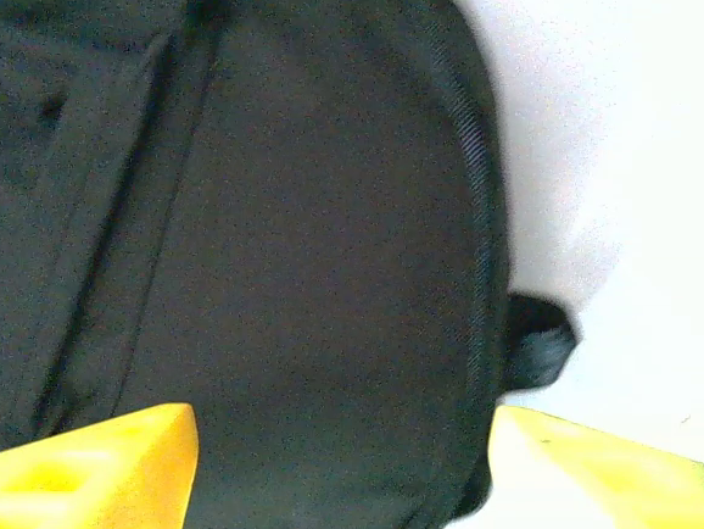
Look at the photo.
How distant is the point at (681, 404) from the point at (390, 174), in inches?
6.1
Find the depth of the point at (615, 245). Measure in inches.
8.5
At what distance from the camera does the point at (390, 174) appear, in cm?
21.0
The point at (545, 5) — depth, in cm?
23.0
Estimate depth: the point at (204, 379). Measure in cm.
23.9
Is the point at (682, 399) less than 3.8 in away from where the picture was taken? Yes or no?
no
